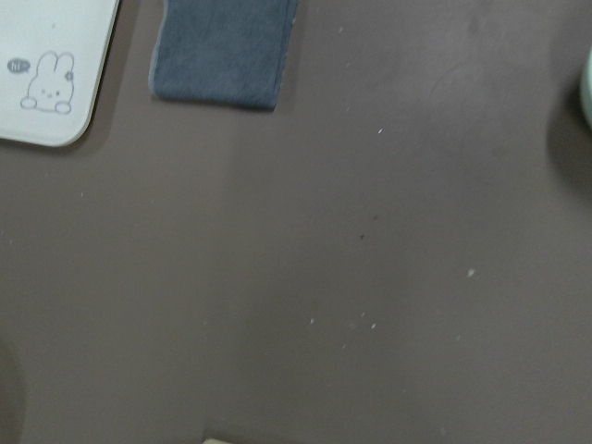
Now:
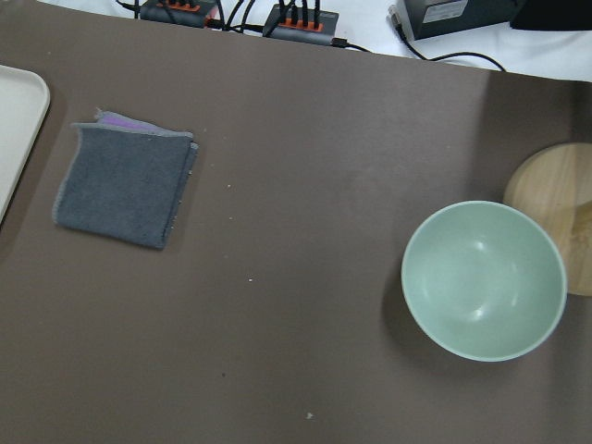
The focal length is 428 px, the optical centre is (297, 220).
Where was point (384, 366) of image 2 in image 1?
[555, 210]
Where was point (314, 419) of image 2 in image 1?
[477, 275]
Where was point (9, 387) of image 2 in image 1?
[128, 271]
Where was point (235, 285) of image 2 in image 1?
[362, 138]
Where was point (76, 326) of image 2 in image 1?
[190, 202]
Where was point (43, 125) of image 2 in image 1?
out of view
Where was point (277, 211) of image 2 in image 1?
[403, 50]
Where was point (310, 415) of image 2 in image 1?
[471, 272]
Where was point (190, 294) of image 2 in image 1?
[311, 154]
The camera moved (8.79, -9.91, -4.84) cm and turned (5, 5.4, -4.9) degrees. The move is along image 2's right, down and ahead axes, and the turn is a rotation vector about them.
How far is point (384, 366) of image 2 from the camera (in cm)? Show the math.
In image 1: (555, 210)
Lens distortion: small
Without the rotation = (555, 210) rotated by (-5, -5.4, 4.9) degrees = (502, 266)
Shift in x = 502 − 384 = 118 px
Pixels from centre = 502 − 297 = 205 px
Depth = (focal length × move right − pixels from centre × move ahead) ÷ shift = (428 × 8.79 − 205 × (-4.84)) ÷ 118 = (3762.12 − (-992.2)) ÷ 118 = 4754.32 ÷ 118 = 40.3 cm
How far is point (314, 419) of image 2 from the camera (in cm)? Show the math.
In image 1: (477, 275)
Lens distortion: small
Without the rotation = (477, 275) rotated by (-5, -5.4, 4.9) degrees = (427, 324)
Shift in x = 427 − 314 = 113 px
Pixels from centre = 427 − 297 = 130 px
Depth = (focal length × move right − pixels from centre × move ahead) ÷ shift = (428 × 8.79 − 130 × (-4.84)) ÷ 113 = (3762.12 − (-629.2)) ÷ 113 = 4391.32 ÷ 113 = 38.9 cm
